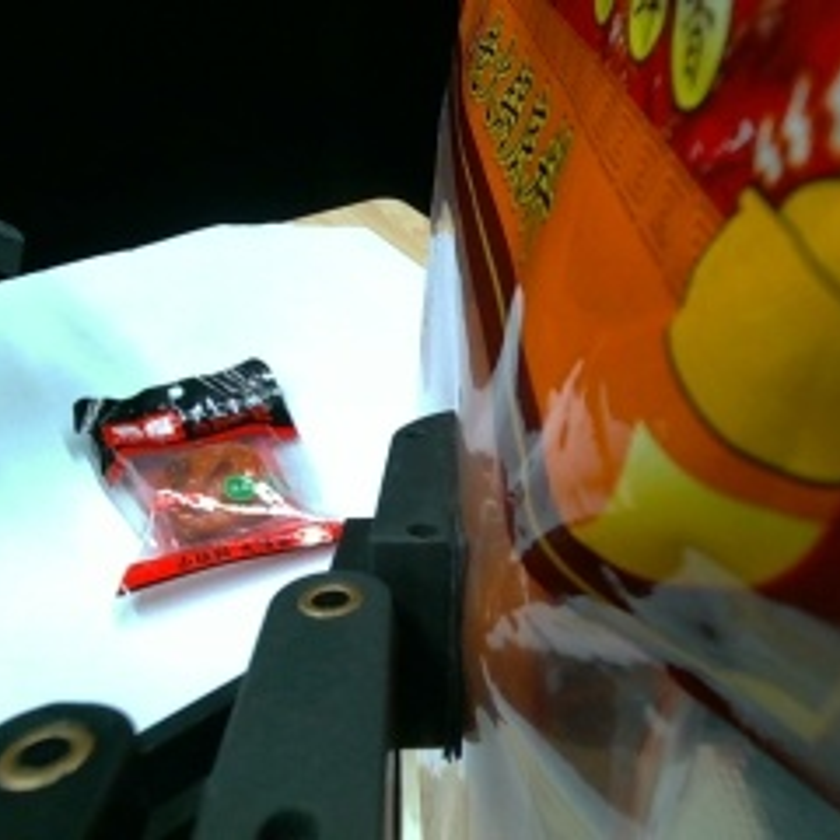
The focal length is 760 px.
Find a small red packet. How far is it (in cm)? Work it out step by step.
Position in the image: (194, 442)
Endpoints: (113, 494), (297, 449)
Size in the image = √((297 - 113)² + (494 - 449)²) = 189 px
Real size ≈ 10.0 cm
Distance = focal length · real size / size in the image = 760 · 10.0 / 189 = 40.2 cm
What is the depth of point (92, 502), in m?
0.409
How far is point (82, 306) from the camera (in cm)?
55.2
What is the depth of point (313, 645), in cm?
7.1
